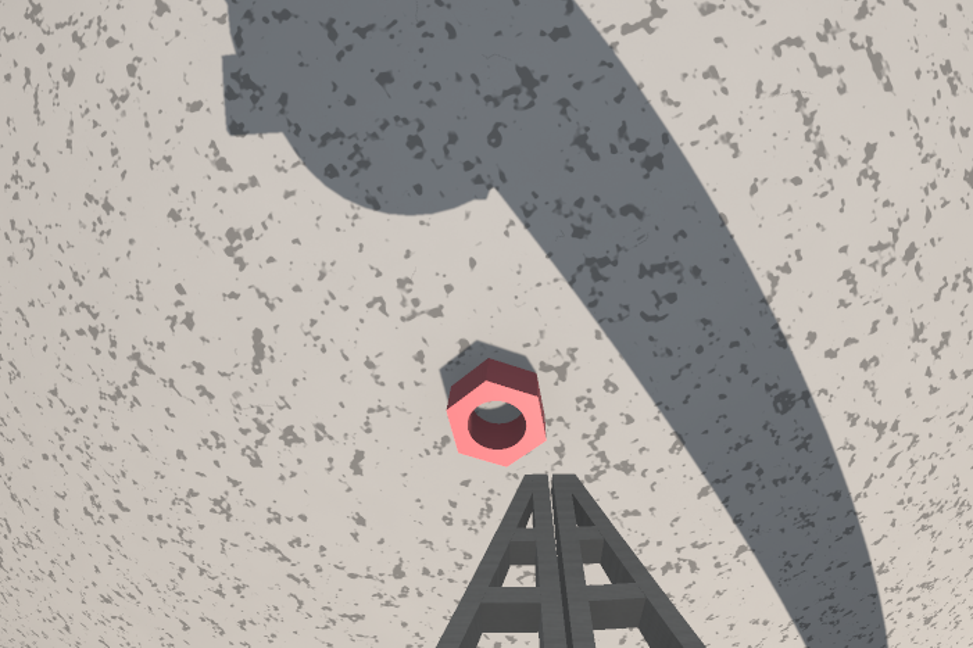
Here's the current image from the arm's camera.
**Is the nut to your left, gripper-wise?**
yep

**Advance the TCP 4.1 cm along its approach direction: would it remain short of the nut?**
yep

**Which way is the surface at x=650, y=146 from the hand, and how far along each of the hand's axes, in centimeters?**
3.9 cm to the right, 5.3 cm up, 9.5 cm forward

**What horizontal-and-vertical displacement aligns the gripper with the surface at x=417, y=186, in centimeters?**
3.7 cm to the left, 3.9 cm up

**To line the hand up with the surface at x=694, y=129, how far left or right, and how far up or down, in centimeters?**
5.3 cm to the right, 5.9 cm up

